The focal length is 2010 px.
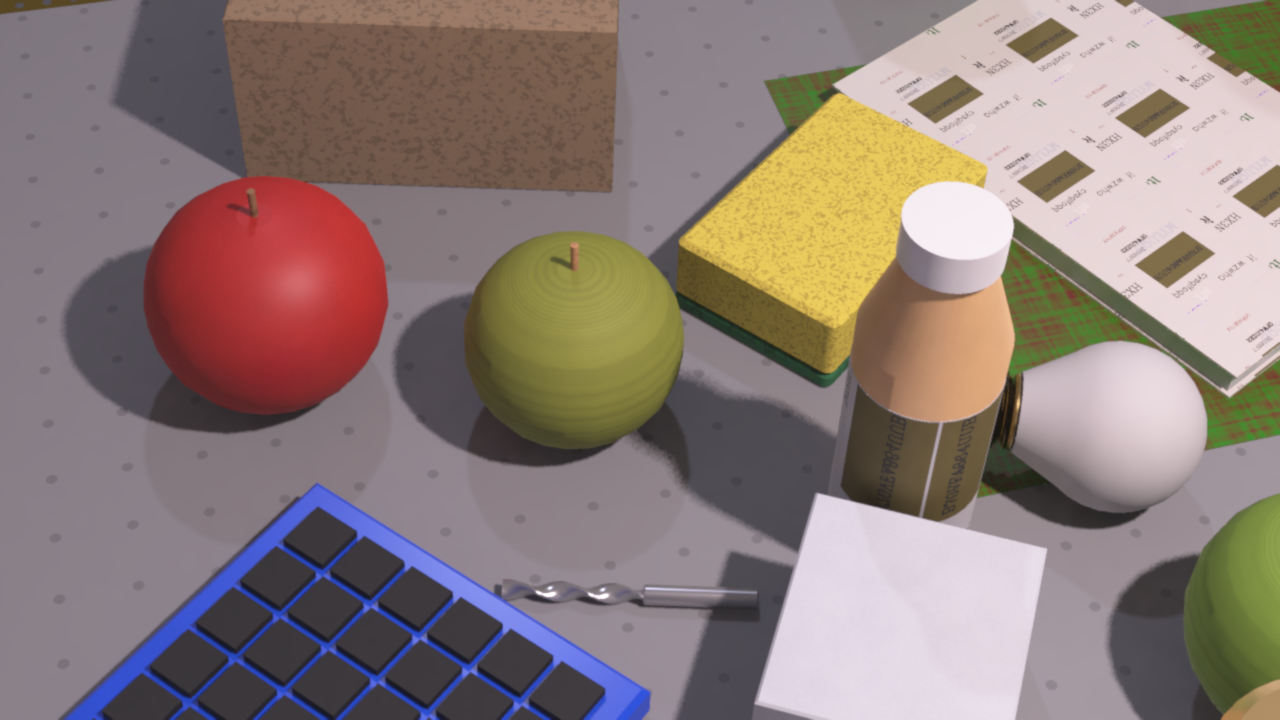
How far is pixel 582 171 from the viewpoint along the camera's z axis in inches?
29.10

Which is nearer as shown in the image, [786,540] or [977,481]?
[977,481]

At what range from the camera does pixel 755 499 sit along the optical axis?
0.653m

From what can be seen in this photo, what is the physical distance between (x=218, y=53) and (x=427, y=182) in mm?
115

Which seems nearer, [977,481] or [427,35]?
[977,481]

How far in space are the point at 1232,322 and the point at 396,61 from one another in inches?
11.99

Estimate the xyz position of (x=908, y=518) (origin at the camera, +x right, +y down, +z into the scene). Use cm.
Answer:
(7.9, 4.6, 58.9)

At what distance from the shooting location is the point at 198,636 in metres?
0.591

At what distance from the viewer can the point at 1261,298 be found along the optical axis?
27.74 inches

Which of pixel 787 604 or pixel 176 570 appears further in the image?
pixel 176 570

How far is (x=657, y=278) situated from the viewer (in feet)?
2.102

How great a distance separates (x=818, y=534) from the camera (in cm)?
58.4

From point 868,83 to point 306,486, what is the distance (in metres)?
0.275

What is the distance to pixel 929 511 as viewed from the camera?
0.598 meters

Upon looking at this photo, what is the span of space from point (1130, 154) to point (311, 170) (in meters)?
0.305

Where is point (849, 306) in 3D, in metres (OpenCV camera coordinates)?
(0.070, -0.018, 0.667)

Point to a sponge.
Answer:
(811, 234)

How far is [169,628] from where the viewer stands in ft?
1.956
